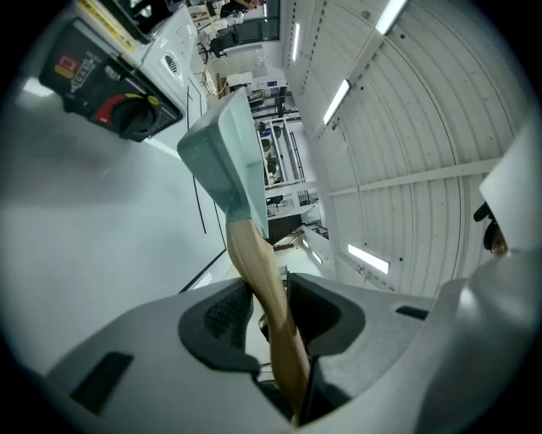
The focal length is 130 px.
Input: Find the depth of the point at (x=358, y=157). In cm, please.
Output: 224.2
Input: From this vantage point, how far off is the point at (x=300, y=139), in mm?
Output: 4897
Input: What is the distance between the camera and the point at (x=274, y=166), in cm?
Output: 347.3
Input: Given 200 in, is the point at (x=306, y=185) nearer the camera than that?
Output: yes
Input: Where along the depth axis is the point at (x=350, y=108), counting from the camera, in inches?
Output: 73.9
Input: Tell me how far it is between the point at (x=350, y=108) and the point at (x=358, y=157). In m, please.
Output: 1.046
